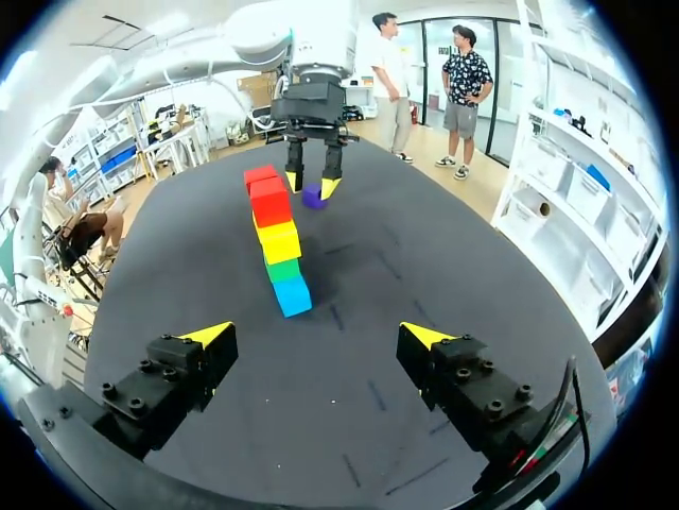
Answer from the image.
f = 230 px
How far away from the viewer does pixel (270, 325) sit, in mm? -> 214 millimetres
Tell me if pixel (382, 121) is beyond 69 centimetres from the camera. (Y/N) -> Y
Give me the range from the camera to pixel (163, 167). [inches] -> 123.8 inches
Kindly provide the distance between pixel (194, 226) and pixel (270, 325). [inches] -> 10.3 inches
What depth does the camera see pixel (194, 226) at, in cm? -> 35.9 centimetres
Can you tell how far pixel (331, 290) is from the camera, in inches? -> 9.5 inches
